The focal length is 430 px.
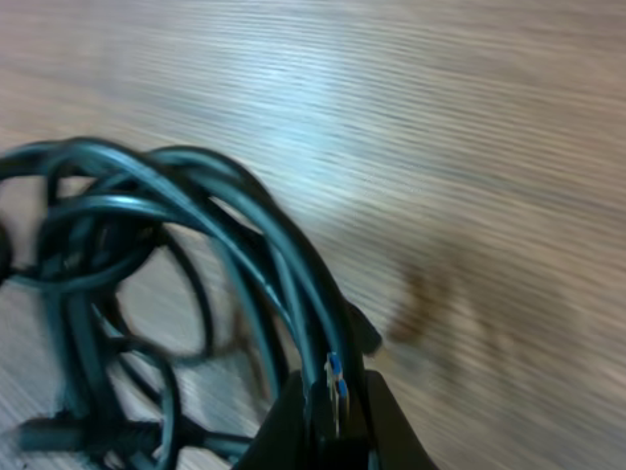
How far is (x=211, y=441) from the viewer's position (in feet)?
0.575

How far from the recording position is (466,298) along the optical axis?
0.133 meters

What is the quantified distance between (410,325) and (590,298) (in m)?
0.054

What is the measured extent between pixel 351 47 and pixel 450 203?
69 mm

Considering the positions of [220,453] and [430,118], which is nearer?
[430,118]

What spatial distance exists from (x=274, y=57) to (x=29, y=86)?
0.571 ft

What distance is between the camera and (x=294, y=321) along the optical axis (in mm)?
86

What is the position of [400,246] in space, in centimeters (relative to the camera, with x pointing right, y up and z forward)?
(3.0, -0.4, 14.4)

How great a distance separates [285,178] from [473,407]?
10.4 cm

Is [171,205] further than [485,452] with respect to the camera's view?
No

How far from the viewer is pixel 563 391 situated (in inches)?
4.65

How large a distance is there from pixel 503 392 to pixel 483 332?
0.72 inches

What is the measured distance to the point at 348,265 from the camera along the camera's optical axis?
0.153 metres

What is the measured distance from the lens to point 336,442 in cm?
7.0

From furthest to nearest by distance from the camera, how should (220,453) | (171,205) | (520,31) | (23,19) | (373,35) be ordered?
(23,19), (220,453), (373,35), (520,31), (171,205)

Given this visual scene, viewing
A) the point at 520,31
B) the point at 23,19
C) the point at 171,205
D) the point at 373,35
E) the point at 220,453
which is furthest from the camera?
the point at 23,19

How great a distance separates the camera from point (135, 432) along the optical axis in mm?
154

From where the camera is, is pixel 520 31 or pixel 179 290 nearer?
pixel 520 31

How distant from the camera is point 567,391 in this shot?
11.8 centimetres

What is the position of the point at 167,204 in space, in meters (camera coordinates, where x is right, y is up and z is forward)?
(-0.033, 0.007, 0.100)

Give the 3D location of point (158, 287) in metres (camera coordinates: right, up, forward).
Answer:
(-0.070, -0.024, 0.200)

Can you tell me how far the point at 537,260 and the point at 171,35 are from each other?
184mm

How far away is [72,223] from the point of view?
121 mm
